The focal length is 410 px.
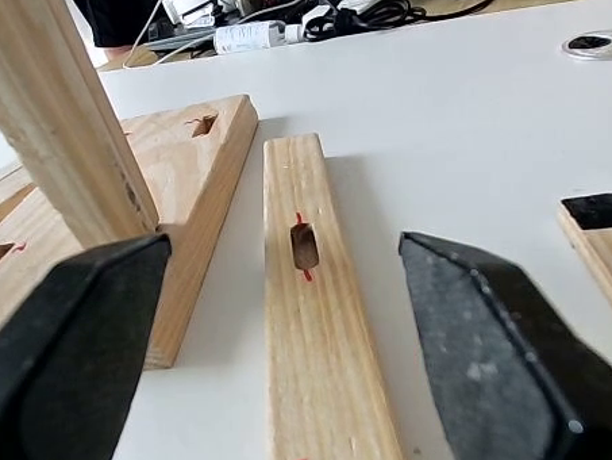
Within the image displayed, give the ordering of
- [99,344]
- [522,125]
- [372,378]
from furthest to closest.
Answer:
[522,125] → [372,378] → [99,344]

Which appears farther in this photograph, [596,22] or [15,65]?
[596,22]

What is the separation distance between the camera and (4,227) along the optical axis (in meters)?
0.24

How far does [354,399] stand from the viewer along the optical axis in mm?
120

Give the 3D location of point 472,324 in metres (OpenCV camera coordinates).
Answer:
(0.027, 0.015, 0.070)

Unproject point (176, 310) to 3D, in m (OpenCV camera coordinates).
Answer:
(-0.056, 0.035, 0.175)

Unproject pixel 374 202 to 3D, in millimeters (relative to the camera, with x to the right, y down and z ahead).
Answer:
(37, -15, 223)

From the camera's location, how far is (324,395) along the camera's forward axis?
0.12 metres

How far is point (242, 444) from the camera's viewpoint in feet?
0.45

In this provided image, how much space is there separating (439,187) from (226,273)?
0.395ft

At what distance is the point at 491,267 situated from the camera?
73 millimetres

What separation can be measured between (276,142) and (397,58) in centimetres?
19.7

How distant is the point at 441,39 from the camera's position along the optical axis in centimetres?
39.5

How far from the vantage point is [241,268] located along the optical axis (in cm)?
20.5

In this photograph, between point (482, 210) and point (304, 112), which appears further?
point (304, 112)

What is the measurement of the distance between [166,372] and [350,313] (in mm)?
82

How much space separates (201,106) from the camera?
32.5cm

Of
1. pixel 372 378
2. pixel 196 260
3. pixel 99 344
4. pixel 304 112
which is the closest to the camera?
pixel 99 344

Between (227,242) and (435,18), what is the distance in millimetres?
406

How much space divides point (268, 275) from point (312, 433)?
0.06 meters

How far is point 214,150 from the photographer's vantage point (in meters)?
0.25

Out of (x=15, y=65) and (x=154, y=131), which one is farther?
(x=154, y=131)

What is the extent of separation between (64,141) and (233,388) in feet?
0.34
